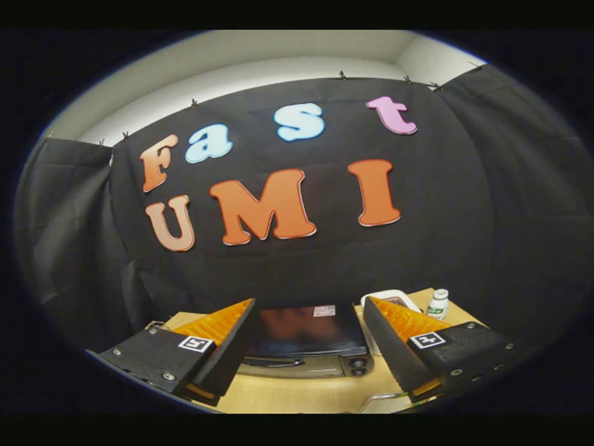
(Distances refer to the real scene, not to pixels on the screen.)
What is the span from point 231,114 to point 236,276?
2.373ft

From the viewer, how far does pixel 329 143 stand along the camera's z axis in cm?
64.4

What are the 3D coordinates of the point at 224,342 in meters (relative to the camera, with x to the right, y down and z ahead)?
(-0.037, 0.065, 0.079)

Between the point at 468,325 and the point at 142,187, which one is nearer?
the point at 468,325

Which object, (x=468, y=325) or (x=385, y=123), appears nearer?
(x=468, y=325)

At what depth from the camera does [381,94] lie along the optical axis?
608 mm

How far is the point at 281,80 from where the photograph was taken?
2.084 feet

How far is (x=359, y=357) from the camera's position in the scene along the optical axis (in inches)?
11.75

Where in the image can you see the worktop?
(305, 394)

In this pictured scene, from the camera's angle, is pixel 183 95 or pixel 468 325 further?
pixel 183 95

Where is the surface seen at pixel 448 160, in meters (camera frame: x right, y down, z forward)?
(0.590, -0.291, 0.615)

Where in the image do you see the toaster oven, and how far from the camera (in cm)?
(305, 344), 35.3 cm

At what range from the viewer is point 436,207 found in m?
0.638

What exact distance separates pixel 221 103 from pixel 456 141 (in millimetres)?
990

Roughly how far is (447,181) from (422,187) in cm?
13.5

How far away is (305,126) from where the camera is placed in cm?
64.5

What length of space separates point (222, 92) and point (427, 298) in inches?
48.52

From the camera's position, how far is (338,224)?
679 millimetres

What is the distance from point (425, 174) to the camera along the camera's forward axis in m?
0.633
